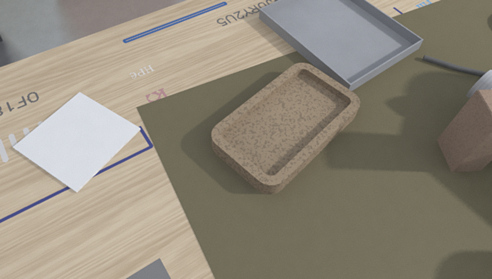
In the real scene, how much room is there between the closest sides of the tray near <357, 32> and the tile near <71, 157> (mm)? about 190 millimetres
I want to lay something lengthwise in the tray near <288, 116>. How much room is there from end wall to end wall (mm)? about 118 millimetres
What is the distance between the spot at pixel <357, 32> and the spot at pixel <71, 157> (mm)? about 333 millimetres
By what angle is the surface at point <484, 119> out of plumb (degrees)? about 0 deg
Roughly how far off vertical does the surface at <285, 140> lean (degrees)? about 90 deg
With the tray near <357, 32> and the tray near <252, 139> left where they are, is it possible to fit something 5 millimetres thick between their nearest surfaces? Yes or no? yes
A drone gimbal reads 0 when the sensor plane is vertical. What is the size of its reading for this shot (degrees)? about 56 deg
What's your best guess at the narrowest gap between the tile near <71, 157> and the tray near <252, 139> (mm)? about 69 millimetres
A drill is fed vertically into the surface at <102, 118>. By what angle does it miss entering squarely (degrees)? about 0 deg
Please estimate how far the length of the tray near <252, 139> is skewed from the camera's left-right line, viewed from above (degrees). about 46 deg
